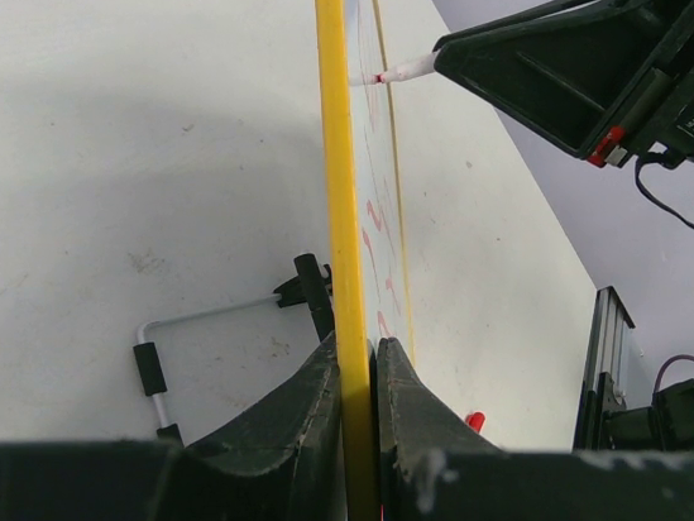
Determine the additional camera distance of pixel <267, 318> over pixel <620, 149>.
4.3 in.
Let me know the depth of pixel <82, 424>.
10.0 in.
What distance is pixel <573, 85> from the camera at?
9.6 in.
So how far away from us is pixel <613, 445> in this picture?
26.0 in.
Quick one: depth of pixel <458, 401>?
18.7 in.
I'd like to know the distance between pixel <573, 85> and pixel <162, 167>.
9.2 in.
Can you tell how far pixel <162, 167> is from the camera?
13.3 in.
